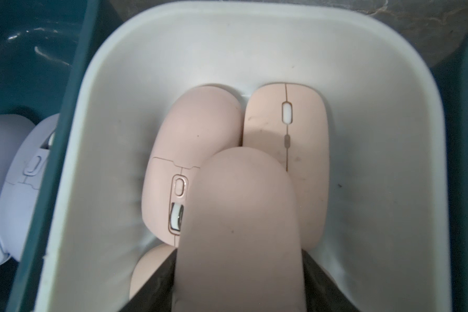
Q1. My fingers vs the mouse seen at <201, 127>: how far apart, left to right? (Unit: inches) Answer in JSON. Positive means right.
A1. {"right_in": -1.0}

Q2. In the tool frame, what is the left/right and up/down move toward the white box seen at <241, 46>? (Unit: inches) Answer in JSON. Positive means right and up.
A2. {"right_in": 0.0, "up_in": 3.8}

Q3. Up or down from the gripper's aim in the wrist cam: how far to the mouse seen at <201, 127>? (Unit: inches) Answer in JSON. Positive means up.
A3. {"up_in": 2.1}

